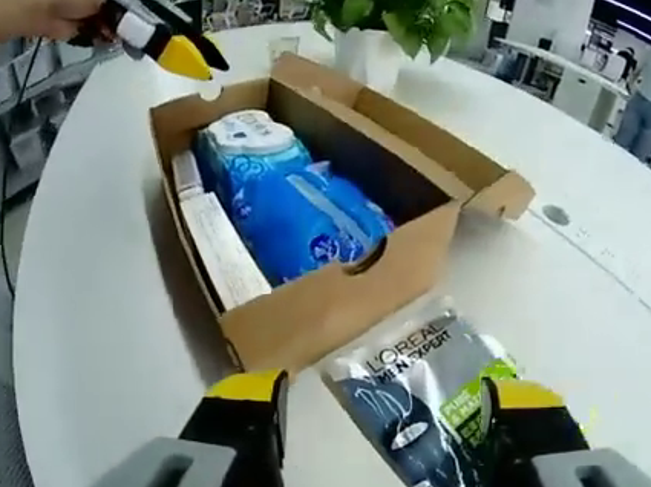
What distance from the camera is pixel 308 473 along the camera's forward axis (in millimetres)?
153

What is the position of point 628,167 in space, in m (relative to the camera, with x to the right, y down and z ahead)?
(0.673, -0.165, 0.471)

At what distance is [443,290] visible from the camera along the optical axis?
0.819ft

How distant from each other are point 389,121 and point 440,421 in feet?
1.191

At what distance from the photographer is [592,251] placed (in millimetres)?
279

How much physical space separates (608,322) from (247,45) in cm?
118.5

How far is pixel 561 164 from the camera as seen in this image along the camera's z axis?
16.82 inches

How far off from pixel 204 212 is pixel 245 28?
1.505 metres

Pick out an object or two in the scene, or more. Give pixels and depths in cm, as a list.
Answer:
- white table (615, 319): 21.3 cm
- shoe box (323, 273): 14.6 cm

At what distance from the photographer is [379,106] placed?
416 millimetres

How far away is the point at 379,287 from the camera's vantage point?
0.613 ft

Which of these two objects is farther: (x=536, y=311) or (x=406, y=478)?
(x=536, y=311)

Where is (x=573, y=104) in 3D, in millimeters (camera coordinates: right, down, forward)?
(2206, -1264, 2084)

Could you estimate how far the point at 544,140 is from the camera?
0.497 metres

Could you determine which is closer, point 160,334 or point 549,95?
point 160,334

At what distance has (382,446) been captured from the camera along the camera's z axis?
16.3 cm

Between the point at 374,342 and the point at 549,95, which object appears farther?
the point at 549,95

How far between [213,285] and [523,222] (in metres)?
0.320
